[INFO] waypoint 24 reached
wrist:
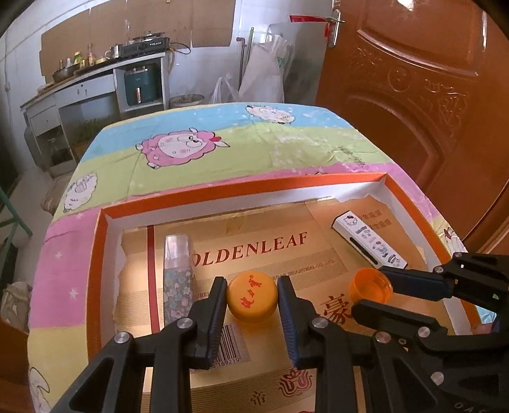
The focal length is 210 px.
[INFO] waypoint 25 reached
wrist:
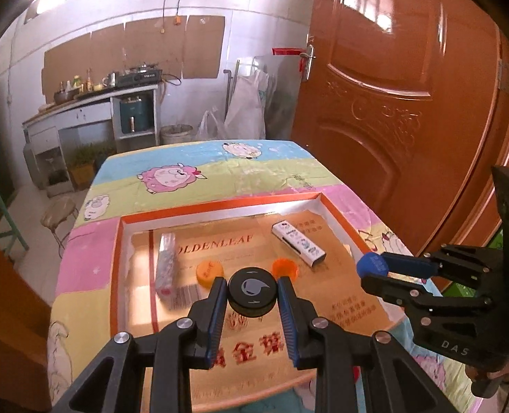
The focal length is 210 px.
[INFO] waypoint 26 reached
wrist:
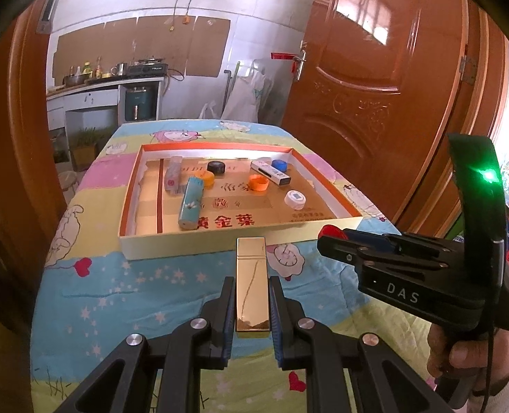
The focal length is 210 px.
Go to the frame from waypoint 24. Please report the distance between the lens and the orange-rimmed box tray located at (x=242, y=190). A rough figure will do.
In camera coordinates, the orange-rimmed box tray located at (x=242, y=190) has a depth of 177 mm.

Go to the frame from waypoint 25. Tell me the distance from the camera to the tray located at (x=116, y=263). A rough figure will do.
The camera depth at the tray located at (x=116, y=263) is 184 mm.

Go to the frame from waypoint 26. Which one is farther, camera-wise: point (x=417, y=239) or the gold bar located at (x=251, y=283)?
Comparing point (x=417, y=239) with the gold bar located at (x=251, y=283), the object at greater depth is point (x=417, y=239).

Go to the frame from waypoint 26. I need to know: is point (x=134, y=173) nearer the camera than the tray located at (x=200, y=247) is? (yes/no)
No

